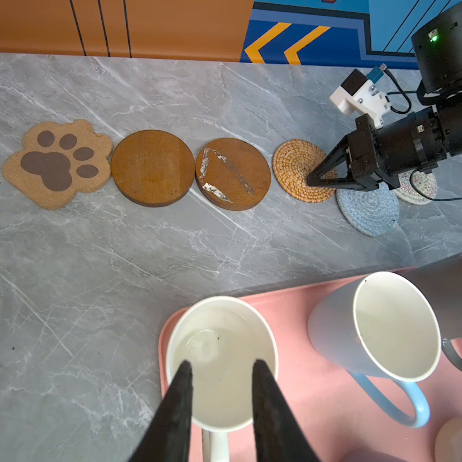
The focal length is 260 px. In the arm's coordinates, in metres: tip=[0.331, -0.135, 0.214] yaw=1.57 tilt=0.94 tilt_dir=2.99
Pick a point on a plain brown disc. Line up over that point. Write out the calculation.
Plain brown disc: pixel (151, 158)
Where the gripper would land: (181, 369)
Error right in the image ≈ -0.054 m
Error up in the image ≈ 0.236 m
Image right, in the arm's axes = (cos(yaw), sin(yaw)) = (cos(1.57), sin(1.57)) = (0.001, 1.000)
Image up, in the arm's axes = (-sin(yaw), cos(yaw)) = (-1.000, 0.001)
Move = error right * image right + error up * image up = -0.054 * (0.001, 1.000) + 0.236 * (-1.000, 0.001) = (-0.236, -0.054) m
Target = tip + move = (0.331, -0.135) + (-0.236, -0.054) = (0.095, -0.189) m
Distance to move = sqrt((-0.236)^2 + (-0.054)^2) = 0.242 m
Lined up before the move (within 0.02 m)? 0.242 >= 0.02, so no
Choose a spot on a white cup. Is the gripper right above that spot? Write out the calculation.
White cup: pixel (221, 335)
Where the gripper would land: (181, 369)
Error right in the image ≈ 0.039 m
Error up in the image ≈ 0.030 m
Image right, in the arm's axes = (cos(yaw), sin(yaw)) = (cos(1.57), sin(1.57)) = (0.001, 1.000)
Image up, in the arm's axes = (-sin(yaw), cos(yaw)) = (-1.000, 0.001)
Move = error right * image right + error up * image up = 0.039 * (0.001, 1.000) + 0.030 * (-1.000, 0.001) = (-0.030, 0.039) m
Target = tip + move = (0.331, -0.135) + (-0.030, 0.039) = (0.301, -0.096) m
Distance to move = sqrt((-0.030)^2 + 0.039^2) = 0.049 m
Lined up (within 0.02 m)? 0.049 >= 0.02, so no
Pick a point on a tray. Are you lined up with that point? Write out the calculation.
Tray: pixel (342, 422)
Where the gripper would land: (181, 369)
Error right in the image ≈ 0.174 m
Error up in the image ≈ -0.051 m
Image right, in the arm's axes = (cos(yaw), sin(yaw)) = (cos(1.57), sin(1.57)) = (0.001, 1.000)
Image up, in the arm's axes = (-sin(yaw), cos(yaw)) = (-1.000, 0.001)
Move = error right * image right + error up * image up = 0.174 * (0.001, 1.000) + (-0.051) * (-1.000, 0.001) = (0.051, 0.174) m
Target = tip + move = (0.331, -0.135) + (0.051, 0.174) = (0.382, 0.039) m
Distance to move = sqrt(0.051^2 + 0.174^2) = 0.181 m
Lined up (within 0.02 m)? 0.181 >= 0.02, so no
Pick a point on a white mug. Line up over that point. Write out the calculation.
White mug: pixel (373, 327)
Where the gripper would land: (181, 369)
Error right in the image ≈ 0.201 m
Error up in the image ≈ 0.035 m
Image right, in the arm's axes = (cos(yaw), sin(yaw)) = (cos(1.57), sin(1.57)) = (0.001, 1.000)
Image up, in the arm's axes = (-sin(yaw), cos(yaw)) = (-1.000, 0.001)
Move = error right * image right + error up * image up = 0.201 * (0.001, 1.000) + 0.035 * (-1.000, 0.001) = (-0.035, 0.201) m
Target = tip + move = (0.331, -0.135) + (-0.035, 0.201) = (0.296, 0.066) m
Distance to move = sqrt((-0.035)^2 + 0.201^2) = 0.204 m
Lined up before the move (within 0.02 m)? 0.204 >= 0.02, so no
